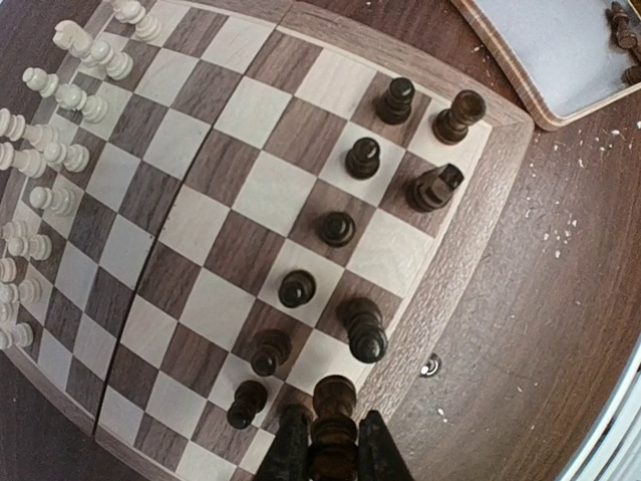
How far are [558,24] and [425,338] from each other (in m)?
0.234

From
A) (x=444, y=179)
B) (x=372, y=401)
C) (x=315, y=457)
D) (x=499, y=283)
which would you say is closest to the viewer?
(x=315, y=457)

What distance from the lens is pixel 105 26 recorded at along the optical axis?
16.2cm

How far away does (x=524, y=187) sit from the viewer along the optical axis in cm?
16.7

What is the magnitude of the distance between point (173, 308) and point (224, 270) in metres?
0.034

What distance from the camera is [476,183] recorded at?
0.146 metres

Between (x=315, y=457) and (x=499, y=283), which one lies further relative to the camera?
(x=499, y=283)

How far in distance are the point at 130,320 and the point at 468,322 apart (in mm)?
181

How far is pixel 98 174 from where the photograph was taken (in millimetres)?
158

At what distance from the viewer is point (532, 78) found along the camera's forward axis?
15.3 centimetres

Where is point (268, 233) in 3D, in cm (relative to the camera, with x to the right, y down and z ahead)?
(-2.3, -0.3, 15.1)

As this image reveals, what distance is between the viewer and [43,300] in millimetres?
161

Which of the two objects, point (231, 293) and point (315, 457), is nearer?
point (315, 457)

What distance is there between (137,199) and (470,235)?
165 mm

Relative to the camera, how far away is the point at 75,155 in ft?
0.494

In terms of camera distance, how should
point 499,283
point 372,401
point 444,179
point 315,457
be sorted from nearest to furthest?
point 315,457 < point 444,179 < point 372,401 < point 499,283

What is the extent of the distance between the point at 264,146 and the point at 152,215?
0.065 m

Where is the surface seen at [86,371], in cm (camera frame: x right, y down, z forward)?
(-13.9, 7.5, 15.7)

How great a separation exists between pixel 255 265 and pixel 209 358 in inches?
2.06

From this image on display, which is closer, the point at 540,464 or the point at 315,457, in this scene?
the point at 315,457

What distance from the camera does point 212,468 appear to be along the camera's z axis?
0.496 feet

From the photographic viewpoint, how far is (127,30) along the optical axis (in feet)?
0.526

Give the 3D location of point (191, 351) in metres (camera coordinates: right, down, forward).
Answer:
(-0.064, 0.054, 0.153)
